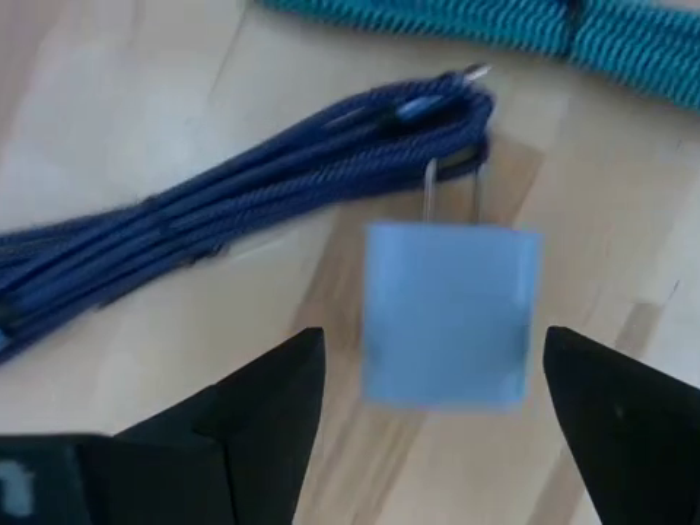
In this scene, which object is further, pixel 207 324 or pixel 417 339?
pixel 207 324

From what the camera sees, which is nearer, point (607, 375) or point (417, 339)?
point (607, 375)

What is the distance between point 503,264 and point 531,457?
0.217 feet

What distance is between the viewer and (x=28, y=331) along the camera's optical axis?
0.126 meters

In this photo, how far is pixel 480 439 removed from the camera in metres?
0.135

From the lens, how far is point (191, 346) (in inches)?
5.32

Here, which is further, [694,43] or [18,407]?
[18,407]

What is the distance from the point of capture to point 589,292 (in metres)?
0.130

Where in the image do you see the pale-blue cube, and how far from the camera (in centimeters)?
(448,315), 11.0 centimeters

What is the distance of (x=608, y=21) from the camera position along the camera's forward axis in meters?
0.115

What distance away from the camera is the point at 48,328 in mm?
130

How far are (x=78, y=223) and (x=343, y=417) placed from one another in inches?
3.42

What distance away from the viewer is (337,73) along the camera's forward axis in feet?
0.415

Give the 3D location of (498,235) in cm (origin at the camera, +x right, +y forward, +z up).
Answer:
(3.5, 10.8, 0.6)

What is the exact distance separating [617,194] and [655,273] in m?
0.026

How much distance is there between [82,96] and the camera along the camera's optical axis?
0.130 metres

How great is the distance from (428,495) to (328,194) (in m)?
0.092

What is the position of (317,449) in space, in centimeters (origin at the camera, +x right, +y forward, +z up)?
(-0.9, 13.7, -5.4)
